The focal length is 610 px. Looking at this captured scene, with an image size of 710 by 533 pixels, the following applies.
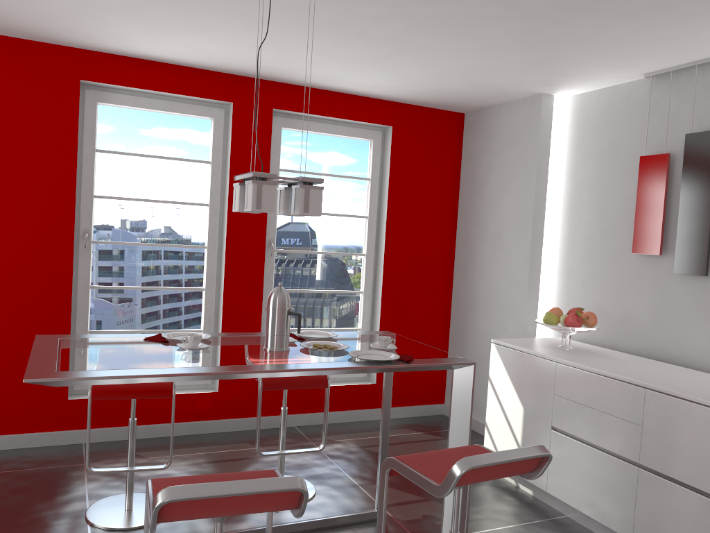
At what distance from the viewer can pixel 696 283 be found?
3.49m

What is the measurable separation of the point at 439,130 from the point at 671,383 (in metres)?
2.87

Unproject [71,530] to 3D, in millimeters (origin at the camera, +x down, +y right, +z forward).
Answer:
(1275, -1373, 2973)

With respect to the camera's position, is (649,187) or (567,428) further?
(649,187)

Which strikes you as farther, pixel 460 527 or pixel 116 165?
pixel 116 165

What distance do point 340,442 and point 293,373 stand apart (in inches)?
92.0

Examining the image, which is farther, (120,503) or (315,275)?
(315,275)

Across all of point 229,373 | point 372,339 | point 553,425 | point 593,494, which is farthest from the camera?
point 553,425

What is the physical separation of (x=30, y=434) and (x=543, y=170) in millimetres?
3931

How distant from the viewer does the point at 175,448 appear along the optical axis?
163 inches

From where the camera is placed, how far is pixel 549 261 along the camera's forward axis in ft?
15.0

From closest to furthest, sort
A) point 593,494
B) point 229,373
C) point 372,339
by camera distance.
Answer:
point 229,373 < point 372,339 < point 593,494

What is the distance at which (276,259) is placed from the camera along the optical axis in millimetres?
4763

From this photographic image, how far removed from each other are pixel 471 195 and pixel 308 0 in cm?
259

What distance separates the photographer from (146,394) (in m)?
3.01

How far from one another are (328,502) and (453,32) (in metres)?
2.65

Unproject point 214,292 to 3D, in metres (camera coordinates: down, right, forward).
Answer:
(0.19, -1.04, 4.56)

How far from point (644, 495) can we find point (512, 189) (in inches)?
94.1

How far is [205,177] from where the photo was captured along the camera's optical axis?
14.7 ft

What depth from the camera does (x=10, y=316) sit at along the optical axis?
154 inches

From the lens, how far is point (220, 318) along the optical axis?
4.54m

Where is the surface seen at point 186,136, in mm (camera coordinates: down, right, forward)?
(-933, -1206, 4412)

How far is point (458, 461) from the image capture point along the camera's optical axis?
6.11 ft
